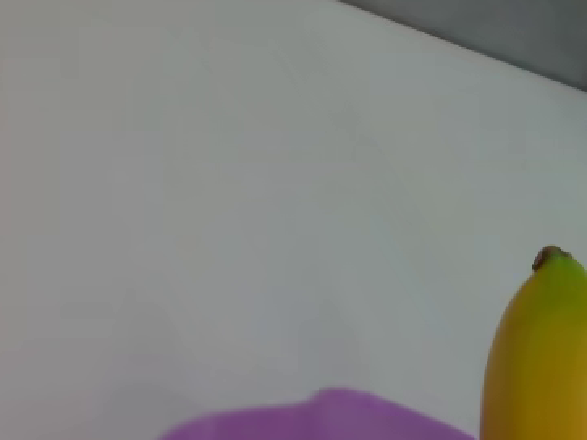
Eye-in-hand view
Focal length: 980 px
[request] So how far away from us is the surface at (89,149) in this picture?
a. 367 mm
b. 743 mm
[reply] a
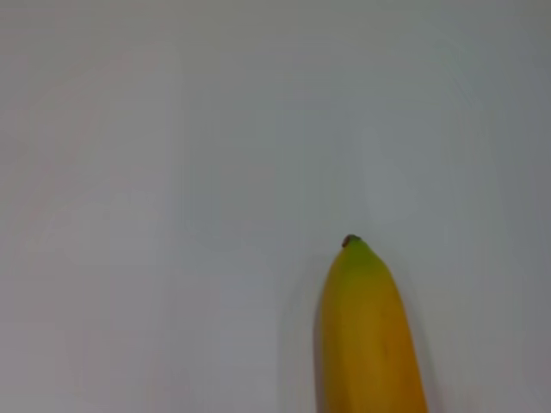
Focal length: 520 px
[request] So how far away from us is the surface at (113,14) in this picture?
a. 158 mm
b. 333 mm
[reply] b
